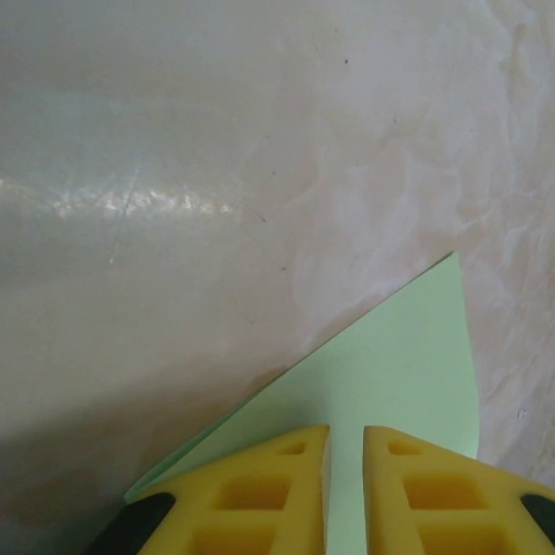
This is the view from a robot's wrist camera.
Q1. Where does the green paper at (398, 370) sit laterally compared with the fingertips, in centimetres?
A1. right by 1.4

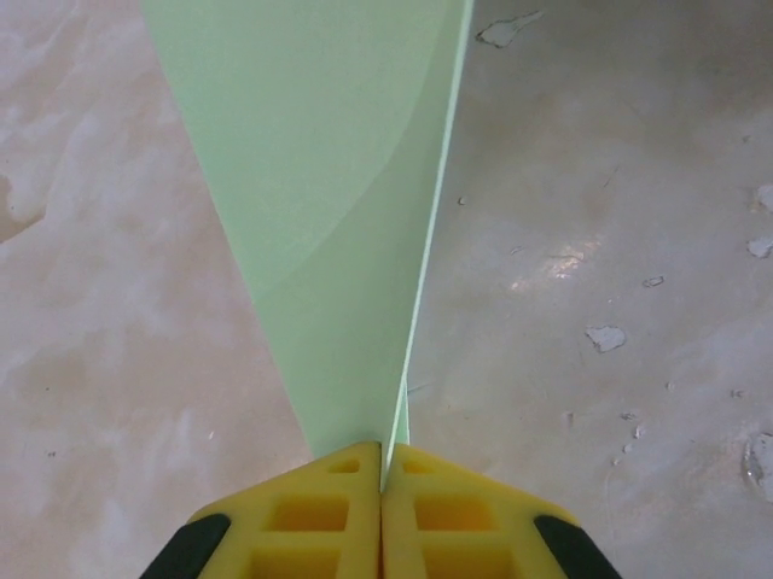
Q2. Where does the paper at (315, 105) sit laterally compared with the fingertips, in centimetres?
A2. left by 1.7

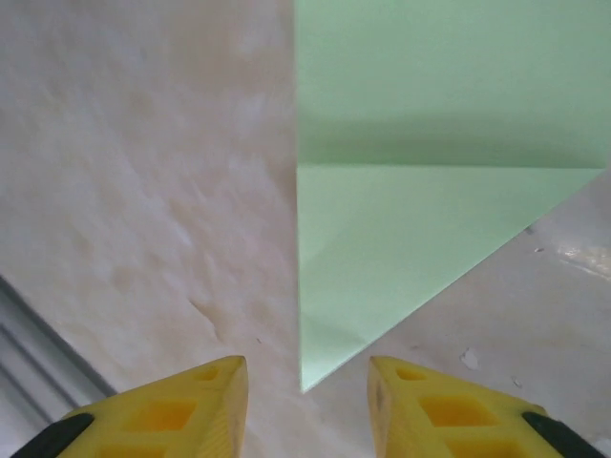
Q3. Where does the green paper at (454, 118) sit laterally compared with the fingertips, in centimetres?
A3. right by 5.1

